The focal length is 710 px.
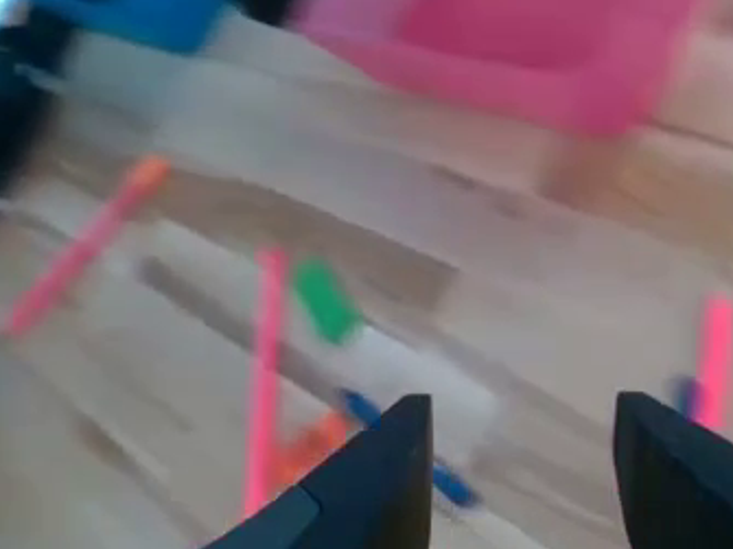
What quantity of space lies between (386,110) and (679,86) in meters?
0.16

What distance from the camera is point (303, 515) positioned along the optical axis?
0.07 meters

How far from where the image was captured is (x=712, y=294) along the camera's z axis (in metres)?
0.26

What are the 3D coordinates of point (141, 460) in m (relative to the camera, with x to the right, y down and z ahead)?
(-0.130, 0.109, 0.432)

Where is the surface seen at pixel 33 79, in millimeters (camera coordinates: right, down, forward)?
(-273, -161, 638)

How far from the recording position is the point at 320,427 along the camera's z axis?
35.5 centimetres

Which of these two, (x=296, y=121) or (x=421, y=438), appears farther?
(x=296, y=121)

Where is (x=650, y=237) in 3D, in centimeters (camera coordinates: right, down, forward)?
(11.9, -1.6, 28.6)

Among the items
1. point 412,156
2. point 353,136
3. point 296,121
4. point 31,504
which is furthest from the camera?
point 31,504

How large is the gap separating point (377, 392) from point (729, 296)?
0.548 ft

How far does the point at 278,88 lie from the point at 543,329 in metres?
0.25

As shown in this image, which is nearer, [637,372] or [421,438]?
[421,438]

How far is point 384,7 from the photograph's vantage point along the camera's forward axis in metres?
0.42

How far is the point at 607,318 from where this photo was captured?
28.7 centimetres

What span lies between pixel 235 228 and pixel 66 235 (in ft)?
0.59

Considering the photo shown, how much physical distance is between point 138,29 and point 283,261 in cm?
21.5

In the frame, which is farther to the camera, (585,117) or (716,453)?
(585,117)

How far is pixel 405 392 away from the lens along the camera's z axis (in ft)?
1.10

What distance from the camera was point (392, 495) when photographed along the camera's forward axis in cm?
7.3

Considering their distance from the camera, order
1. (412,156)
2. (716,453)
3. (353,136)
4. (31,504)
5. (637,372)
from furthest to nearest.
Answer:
1. (31,504)
2. (353,136)
3. (412,156)
4. (637,372)
5. (716,453)

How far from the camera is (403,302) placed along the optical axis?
353 mm

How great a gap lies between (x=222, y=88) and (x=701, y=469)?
47.1cm

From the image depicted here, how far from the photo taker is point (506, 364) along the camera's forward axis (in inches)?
12.15
